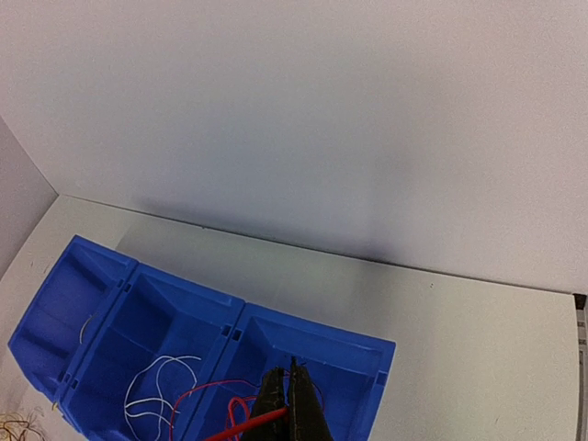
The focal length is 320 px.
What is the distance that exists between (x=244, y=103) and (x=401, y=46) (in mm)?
164

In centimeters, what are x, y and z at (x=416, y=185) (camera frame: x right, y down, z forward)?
(13.7, -3.8, 31.5)

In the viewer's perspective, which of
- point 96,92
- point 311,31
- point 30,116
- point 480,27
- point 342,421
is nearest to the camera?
point 480,27

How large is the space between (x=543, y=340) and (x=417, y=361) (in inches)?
7.76

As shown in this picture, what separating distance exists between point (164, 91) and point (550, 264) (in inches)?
21.19

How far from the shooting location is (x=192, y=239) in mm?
516

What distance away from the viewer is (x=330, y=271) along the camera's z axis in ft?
1.461

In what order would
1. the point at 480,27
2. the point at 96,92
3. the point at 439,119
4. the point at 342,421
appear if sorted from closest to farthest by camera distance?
the point at 480,27
the point at 439,119
the point at 342,421
the point at 96,92

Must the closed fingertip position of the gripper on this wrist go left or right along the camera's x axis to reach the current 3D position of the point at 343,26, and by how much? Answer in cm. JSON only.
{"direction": "right", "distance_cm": 4.4}

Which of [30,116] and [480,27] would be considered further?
[30,116]

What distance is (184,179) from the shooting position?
1.451ft

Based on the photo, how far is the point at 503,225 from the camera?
31.0cm

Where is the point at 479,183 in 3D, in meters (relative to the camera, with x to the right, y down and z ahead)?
(0.196, -0.039, 0.281)

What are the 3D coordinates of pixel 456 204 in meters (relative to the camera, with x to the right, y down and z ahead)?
(0.186, -0.018, 0.315)

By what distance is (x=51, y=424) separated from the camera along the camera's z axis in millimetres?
323

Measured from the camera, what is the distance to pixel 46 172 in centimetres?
60.4

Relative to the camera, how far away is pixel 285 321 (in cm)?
29.3

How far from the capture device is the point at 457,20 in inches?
6.94

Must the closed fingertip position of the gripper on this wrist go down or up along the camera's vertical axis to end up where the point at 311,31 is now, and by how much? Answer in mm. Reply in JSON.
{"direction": "up", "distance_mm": 206}

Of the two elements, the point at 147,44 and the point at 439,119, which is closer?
the point at 439,119

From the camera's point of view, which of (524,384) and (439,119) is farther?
(524,384)

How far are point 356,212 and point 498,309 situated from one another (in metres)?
0.250

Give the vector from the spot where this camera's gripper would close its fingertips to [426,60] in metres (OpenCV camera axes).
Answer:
(0.110, -0.179, 0.117)

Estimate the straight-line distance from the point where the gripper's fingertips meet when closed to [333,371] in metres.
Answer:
0.297

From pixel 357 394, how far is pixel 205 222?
356 millimetres

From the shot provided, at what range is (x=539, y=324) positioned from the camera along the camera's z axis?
33.3cm

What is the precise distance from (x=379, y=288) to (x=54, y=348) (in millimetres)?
501
